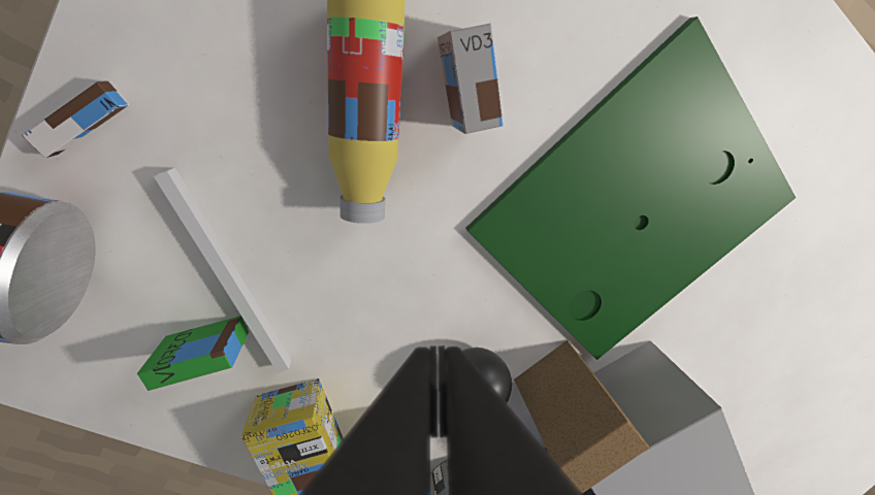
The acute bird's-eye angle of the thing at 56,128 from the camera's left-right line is 31 deg.
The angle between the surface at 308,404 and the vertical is 0 deg.
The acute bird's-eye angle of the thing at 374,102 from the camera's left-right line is 85 deg.
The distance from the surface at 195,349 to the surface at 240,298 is 4.4 centimetres.
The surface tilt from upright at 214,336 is 0 deg.
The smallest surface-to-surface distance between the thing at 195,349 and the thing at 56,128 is 14.1 centimetres.
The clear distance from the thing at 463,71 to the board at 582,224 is 5.0 centimetres.
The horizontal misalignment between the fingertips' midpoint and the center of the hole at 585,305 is 18.9 centimetres.
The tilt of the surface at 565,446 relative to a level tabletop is 90 deg.
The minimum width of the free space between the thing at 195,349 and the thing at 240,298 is 0.6 centimetres.
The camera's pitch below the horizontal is 66 deg.
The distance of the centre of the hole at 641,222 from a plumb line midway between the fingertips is 19.7 centimetres.
